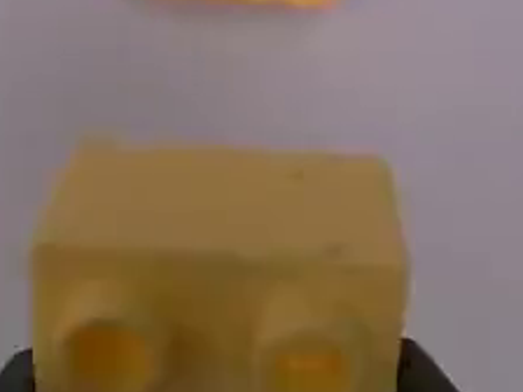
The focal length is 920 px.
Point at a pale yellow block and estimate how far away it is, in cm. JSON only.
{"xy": [220, 288], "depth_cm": 7.7}
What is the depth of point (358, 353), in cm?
7.5
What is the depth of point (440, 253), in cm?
23.7
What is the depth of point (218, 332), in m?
0.078
